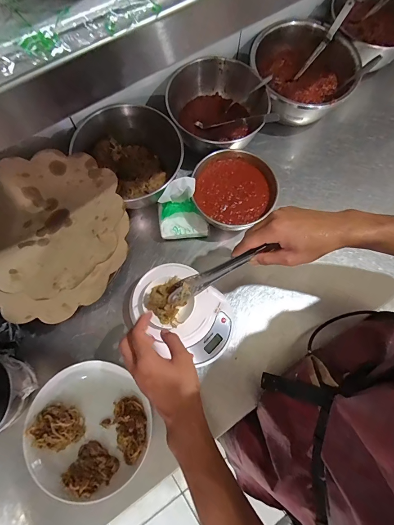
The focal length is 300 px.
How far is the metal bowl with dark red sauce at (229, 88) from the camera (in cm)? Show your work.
Edges: (165, 104), (270, 104)
Real span ≈ 22.9 cm
Span in the image = 270 - 165 = 105 px
Distance from the camera = focal length × real span / span in the image = 300 × 22.9 / 105 = 65.4 cm
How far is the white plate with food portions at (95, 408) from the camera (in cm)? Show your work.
Edges: (87, 360), (87, 504)
Real span ≈ 24.0 cm
Span in the image = 504 - 360 = 144 px
Distance from the camera = focal length × real span / span in the image = 300 × 24.0 / 144 = 50.0 cm
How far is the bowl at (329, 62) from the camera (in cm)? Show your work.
Edges: (249, 65), (361, 65)
Real span ≈ 25.8 cm
Span in the image = 361 - 249 = 112 px
Distance from the camera = focal length × real span / span in the image = 300 × 25.8 / 112 = 69.1 cm
